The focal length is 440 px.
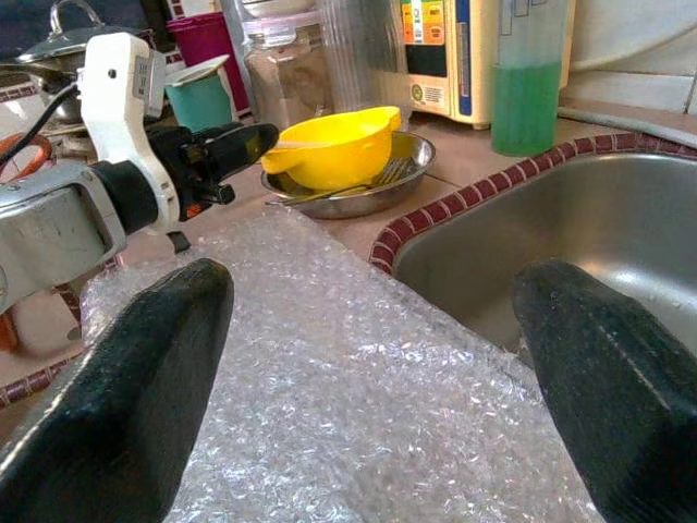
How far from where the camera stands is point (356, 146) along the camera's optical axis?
0.354 metres

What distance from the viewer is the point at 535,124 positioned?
1.320 feet

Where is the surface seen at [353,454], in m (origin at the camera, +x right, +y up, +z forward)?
(0.002, -0.075, 0.164)

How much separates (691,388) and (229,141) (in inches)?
11.66

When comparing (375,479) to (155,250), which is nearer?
(375,479)

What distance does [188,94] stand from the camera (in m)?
0.546

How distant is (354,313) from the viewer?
0.769 ft

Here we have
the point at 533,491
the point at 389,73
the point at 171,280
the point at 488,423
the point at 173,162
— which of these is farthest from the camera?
the point at 389,73

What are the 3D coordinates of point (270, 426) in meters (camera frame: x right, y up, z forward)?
(-0.033, -0.072, 0.184)

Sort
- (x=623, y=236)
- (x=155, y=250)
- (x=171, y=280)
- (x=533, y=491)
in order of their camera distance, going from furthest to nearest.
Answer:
(x=623, y=236), (x=155, y=250), (x=533, y=491), (x=171, y=280)

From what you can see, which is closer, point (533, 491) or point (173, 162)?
point (533, 491)

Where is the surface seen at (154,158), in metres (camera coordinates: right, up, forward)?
(-0.117, 0.058, 0.263)

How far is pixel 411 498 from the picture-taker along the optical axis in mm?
147

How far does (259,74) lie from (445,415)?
490 millimetres

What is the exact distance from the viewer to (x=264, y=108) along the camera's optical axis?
574 millimetres

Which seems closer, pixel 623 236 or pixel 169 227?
pixel 169 227

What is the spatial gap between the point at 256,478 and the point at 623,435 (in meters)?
0.140

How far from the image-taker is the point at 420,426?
6.61 inches

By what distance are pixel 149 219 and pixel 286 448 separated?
0.558ft

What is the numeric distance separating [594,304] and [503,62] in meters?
0.375

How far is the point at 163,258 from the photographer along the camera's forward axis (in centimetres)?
34.7

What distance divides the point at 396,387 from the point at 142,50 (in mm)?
232

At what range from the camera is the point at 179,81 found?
1.736 feet
